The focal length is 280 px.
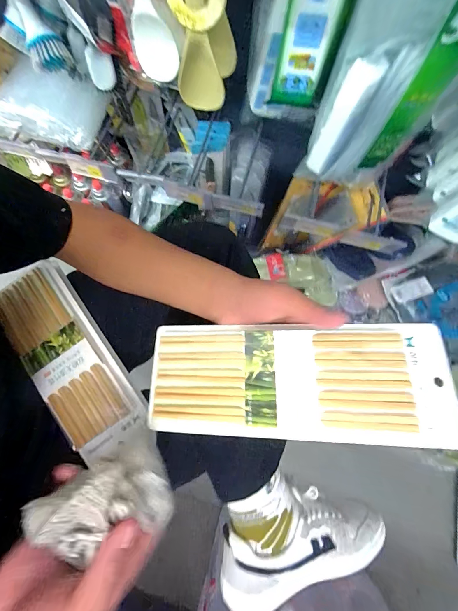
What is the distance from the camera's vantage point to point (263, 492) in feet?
1.295

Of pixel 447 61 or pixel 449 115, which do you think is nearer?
pixel 447 61

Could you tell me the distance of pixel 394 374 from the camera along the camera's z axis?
26.3 centimetres

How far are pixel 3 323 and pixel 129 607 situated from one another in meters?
0.872

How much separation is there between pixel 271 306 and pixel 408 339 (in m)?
0.138

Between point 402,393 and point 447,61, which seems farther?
point 447,61

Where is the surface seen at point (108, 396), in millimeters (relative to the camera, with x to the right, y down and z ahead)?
(-159, 118, 358)

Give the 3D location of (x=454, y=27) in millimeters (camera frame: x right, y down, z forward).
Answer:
(232, -289, 298)

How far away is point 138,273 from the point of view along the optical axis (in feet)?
1.090

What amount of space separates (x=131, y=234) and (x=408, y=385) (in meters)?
0.319

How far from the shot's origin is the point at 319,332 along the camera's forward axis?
0.930ft

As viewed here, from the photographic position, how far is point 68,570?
0.671 ft

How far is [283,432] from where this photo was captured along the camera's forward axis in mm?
265

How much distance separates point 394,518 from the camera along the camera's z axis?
0.985m

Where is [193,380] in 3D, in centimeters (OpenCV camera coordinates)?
(-3.8, 7.7, 28.9)

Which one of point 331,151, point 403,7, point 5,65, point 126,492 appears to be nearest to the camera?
point 126,492

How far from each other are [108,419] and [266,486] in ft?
0.774

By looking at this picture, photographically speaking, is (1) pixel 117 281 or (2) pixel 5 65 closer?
(1) pixel 117 281

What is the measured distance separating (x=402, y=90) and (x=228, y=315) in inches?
14.25

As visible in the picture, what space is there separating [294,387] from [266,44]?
0.520 m

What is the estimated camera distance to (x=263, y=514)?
39.5 cm

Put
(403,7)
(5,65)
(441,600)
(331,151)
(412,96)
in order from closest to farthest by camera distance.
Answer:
(403,7) → (412,96) → (331,151) → (5,65) → (441,600)

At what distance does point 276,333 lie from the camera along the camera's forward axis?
11.29 inches
